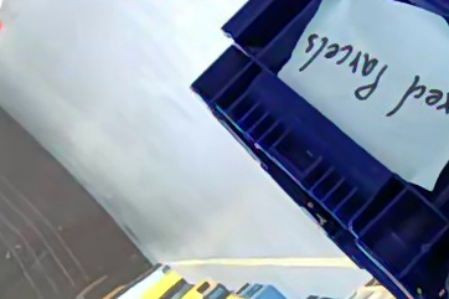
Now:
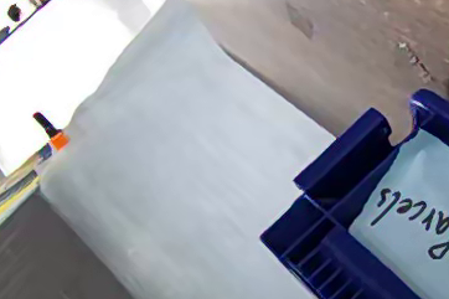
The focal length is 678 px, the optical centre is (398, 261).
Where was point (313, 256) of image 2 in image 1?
[242, 100]
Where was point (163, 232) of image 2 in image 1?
[105, 116]
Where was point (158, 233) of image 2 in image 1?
[100, 118]
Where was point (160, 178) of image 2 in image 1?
[99, 61]
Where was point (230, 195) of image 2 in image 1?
[171, 75]
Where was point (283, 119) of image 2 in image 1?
out of view
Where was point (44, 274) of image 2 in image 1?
out of view
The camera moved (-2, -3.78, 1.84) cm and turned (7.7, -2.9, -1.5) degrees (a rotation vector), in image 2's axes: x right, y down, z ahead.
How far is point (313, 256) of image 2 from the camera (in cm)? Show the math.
Match in image 1: (242, 100)
Lens distortion: small
With the camera's turn undone = (242, 100) rotated by (-7.7, 2.9, 1.5) degrees = (284, 192)
Shift in y = 192 - 256 = -64 px
Pixels from centre = 192 - 261 = -69 px
Depth = (focal length × move down - pixels from centre × move ahead) / shift = (678 × (-3.78) - (-69) × 1.84) / (-64) = (-2562.84 - (-126.96)) / (-64) = -2435.88 / (-64) = 38.1 cm
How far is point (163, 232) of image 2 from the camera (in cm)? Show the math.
Match in image 1: (105, 116)
Lens distortion: small
With the camera's turn undone = (105, 116) rotated by (-7.7, 2.9, 1.5) degrees = (153, 204)
Shift in y = 204 - 232 = -28 px
Pixels from centre = 204 - 261 = -57 px
Depth = (focal length × move down - pixels from centre × move ahead) / shift = (678 × (-3.78) - (-57) × 1.84) / (-28) = (-2562.84 - (-104.88)) / (-28) = -2457.96 / (-28) = 87.8 cm
